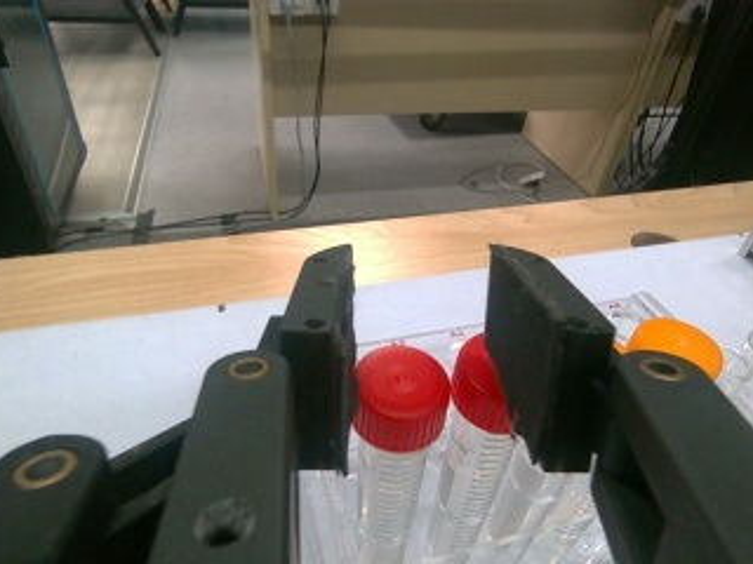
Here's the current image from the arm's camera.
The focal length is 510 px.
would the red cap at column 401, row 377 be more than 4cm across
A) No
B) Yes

A)

